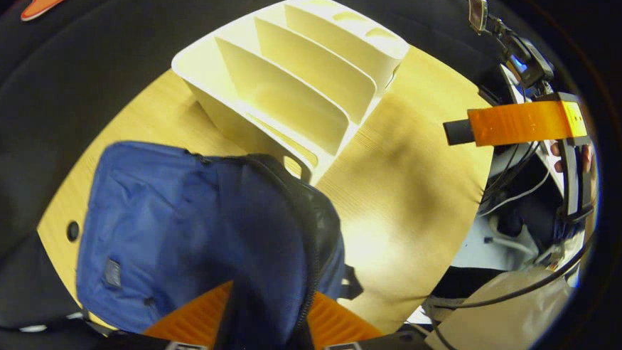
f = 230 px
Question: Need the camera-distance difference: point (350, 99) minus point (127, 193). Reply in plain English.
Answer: By about 12.2 cm.

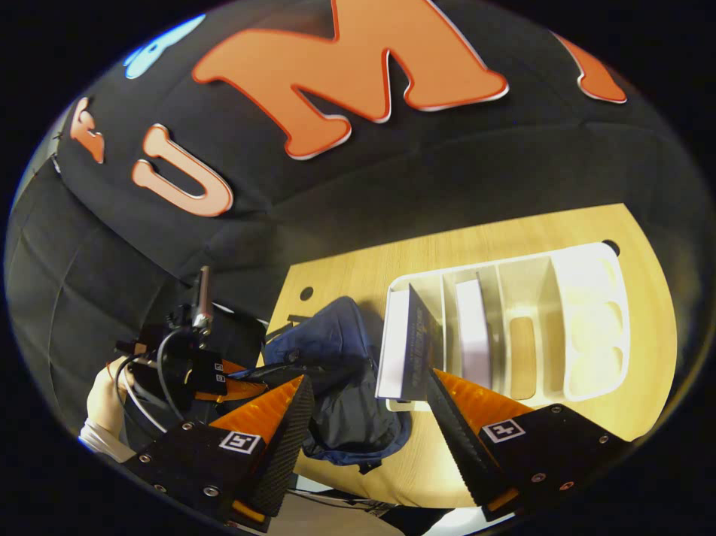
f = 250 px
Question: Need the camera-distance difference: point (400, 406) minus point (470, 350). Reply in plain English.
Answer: By about 12.5 cm.

